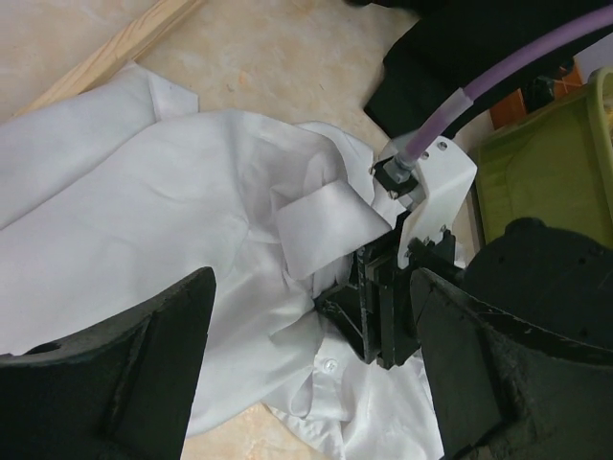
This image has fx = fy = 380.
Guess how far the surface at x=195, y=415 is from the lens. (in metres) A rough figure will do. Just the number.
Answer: 0.23
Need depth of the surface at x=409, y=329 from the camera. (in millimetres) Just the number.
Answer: 244
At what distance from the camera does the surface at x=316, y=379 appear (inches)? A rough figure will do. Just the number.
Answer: 12
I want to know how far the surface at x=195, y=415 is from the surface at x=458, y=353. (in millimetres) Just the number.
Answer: 194
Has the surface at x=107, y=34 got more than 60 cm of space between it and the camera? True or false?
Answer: false
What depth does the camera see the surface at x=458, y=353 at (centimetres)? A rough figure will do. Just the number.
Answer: 10
